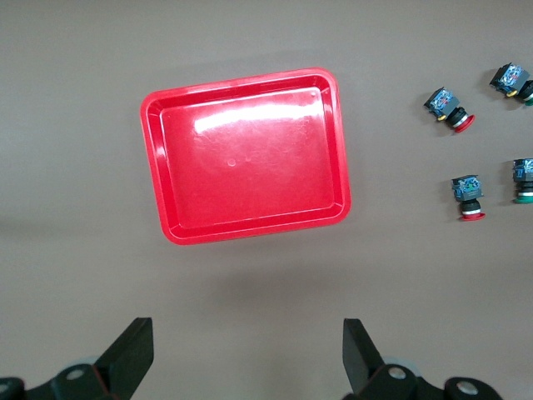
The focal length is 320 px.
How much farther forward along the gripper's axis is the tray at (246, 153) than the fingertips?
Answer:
about 428 millimetres
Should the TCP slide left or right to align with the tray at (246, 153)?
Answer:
left
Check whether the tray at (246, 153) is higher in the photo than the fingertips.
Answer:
yes
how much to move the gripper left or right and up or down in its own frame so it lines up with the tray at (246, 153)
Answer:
left: 30 millimetres, up: 115 millimetres
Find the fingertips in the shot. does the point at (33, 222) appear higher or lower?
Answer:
higher
